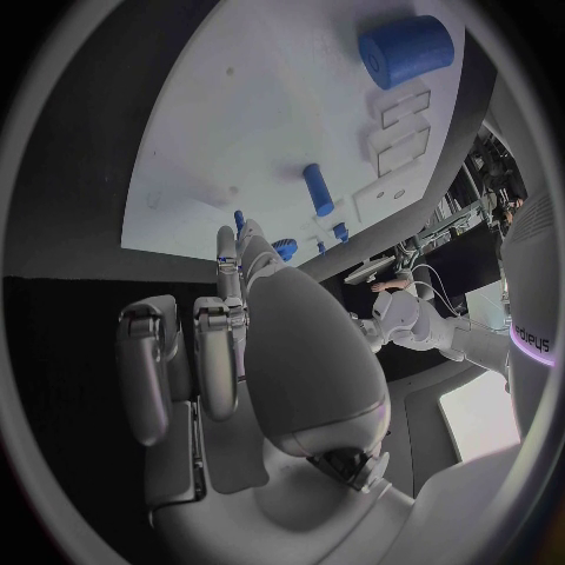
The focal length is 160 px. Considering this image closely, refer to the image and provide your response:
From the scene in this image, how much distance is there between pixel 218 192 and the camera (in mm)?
128

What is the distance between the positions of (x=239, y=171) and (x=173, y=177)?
0.054 meters

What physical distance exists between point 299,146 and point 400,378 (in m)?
3.359

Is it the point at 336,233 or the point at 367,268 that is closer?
the point at 336,233

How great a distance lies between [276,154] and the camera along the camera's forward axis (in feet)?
0.375

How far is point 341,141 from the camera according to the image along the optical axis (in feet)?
0.389

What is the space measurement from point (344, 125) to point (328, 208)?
0.209 feet

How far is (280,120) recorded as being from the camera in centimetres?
9.0

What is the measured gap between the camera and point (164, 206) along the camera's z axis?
0.121 meters

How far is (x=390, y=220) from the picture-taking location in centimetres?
33.9

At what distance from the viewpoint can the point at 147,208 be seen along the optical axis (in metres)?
0.113

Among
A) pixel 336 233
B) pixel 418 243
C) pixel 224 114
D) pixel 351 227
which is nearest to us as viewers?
pixel 224 114

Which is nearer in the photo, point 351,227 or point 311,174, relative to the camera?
point 311,174

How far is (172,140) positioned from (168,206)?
65 millimetres

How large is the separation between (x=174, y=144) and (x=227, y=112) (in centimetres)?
3.9

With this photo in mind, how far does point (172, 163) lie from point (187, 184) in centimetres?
2.3

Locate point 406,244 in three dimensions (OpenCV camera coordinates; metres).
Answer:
(1.089, -0.257, 1.065)

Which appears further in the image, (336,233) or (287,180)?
(336,233)

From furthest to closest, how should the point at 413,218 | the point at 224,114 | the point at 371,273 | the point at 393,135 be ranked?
the point at 371,273
the point at 413,218
the point at 393,135
the point at 224,114

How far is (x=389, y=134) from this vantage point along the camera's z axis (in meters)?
0.101

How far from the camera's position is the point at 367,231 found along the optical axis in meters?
0.360

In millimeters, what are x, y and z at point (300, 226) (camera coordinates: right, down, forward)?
(35, -71, 244)

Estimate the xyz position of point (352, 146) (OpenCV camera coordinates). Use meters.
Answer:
(0.074, -0.108, 0.125)
